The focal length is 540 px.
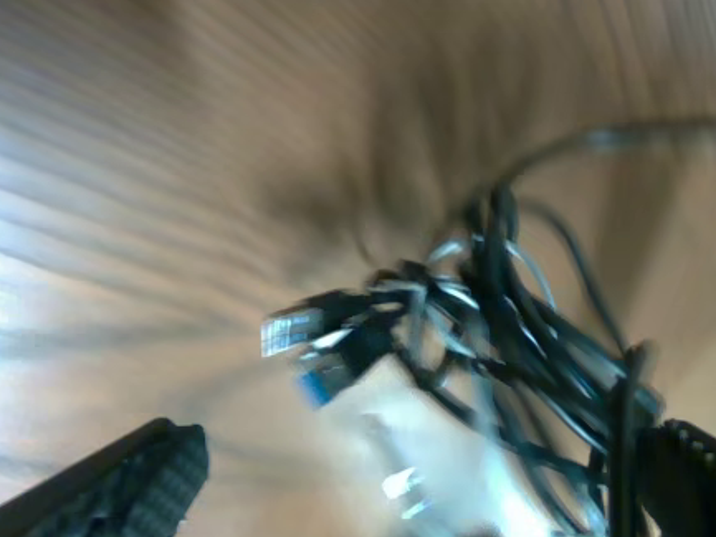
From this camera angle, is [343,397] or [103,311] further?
[343,397]

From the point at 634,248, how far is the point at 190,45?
38.3cm

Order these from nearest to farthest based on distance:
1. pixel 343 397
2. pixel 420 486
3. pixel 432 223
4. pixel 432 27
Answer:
pixel 432 27 < pixel 432 223 < pixel 343 397 < pixel 420 486

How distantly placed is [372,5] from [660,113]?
247 mm

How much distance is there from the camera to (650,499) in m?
0.09

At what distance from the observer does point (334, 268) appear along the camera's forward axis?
231 mm

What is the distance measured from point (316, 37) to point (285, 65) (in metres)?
0.01

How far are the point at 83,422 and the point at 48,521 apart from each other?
0.15 m

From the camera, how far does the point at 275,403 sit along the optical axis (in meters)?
0.26

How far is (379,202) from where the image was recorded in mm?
226

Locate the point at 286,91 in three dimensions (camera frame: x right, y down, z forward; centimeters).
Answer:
(-2.2, -5.7, 17.7)

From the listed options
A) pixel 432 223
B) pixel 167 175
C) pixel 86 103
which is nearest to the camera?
pixel 86 103

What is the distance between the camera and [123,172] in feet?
0.53

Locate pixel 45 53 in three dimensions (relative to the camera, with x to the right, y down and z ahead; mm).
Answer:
(-75, -52, 137)

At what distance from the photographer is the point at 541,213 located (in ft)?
1.00

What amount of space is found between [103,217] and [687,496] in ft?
0.53

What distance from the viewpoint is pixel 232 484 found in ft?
0.88

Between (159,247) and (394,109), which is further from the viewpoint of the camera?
(394,109)

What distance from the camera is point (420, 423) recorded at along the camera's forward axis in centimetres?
35.2

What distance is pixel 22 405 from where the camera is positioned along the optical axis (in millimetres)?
184

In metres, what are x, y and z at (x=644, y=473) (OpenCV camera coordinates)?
(0.054, 0.039, 0.096)

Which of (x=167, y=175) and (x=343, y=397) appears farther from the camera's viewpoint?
(x=343, y=397)

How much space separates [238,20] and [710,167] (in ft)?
1.43
